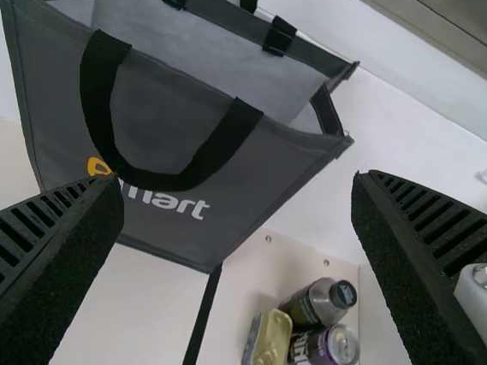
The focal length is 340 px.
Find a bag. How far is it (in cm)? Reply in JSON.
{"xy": [139, 87], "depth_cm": 27.4}
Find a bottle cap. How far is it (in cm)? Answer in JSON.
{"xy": [343, 297], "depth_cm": 49.1}
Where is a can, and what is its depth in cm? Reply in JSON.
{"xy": [332, 345], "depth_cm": 45.5}
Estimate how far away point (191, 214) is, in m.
0.431
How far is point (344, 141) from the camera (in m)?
0.290
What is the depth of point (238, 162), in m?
0.332
